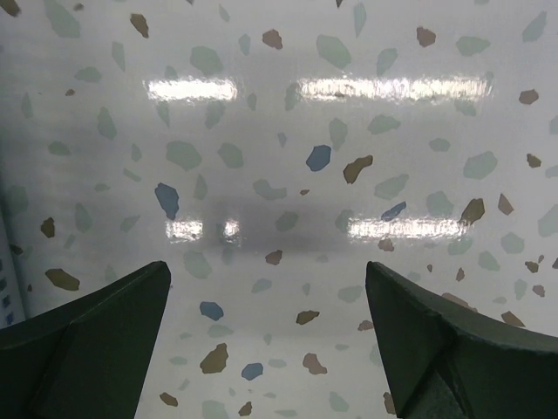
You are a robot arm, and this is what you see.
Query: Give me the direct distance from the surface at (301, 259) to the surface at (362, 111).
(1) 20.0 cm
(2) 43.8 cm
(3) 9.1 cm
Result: (3)
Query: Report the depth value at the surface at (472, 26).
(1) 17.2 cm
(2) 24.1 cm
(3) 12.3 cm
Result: (1)
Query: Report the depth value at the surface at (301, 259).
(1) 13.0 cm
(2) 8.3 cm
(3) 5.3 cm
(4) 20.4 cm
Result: (4)
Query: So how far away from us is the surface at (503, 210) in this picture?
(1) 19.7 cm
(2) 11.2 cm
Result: (1)
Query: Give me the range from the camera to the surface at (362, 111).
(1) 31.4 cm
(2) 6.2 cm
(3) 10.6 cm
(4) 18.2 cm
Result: (4)
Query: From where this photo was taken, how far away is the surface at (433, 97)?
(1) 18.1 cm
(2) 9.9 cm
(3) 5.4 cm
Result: (1)
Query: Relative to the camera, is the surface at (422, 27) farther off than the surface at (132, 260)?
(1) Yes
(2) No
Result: (2)
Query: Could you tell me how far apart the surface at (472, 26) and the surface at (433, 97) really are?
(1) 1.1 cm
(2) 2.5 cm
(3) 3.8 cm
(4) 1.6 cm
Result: (3)
